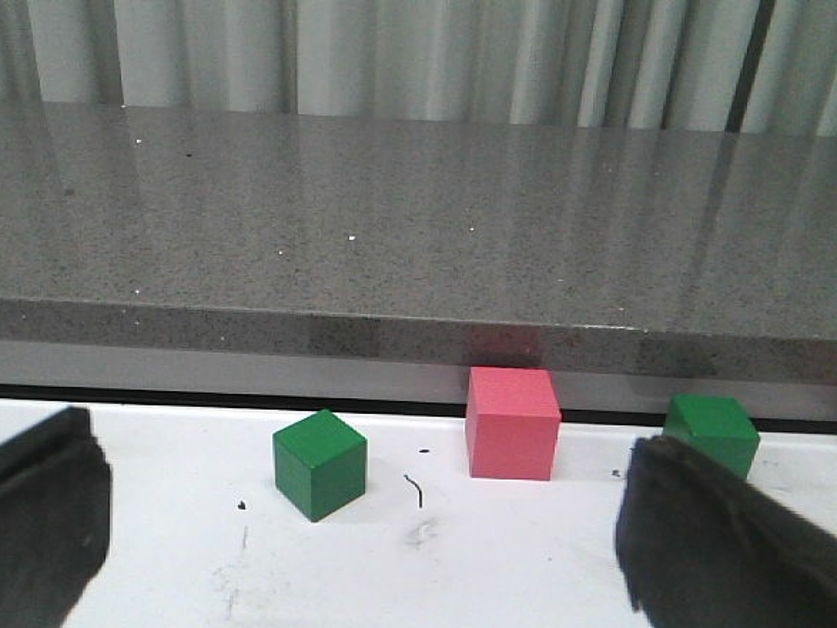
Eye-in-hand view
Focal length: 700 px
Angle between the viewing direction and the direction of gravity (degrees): 61°
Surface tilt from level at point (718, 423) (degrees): 2°
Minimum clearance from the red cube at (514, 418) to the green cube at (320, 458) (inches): 3.1 inches
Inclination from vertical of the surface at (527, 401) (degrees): 90°
